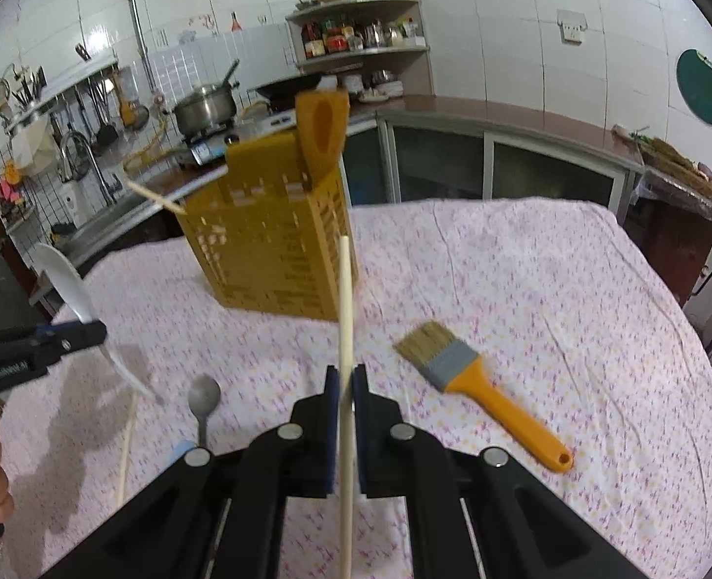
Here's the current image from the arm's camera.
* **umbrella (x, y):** umbrella not found
* **pale wooden chopstick position in the image:** (346,316)
* **pixel of the orange handle:** (486,389)
* **metal spoon position in the image:** (203,404)
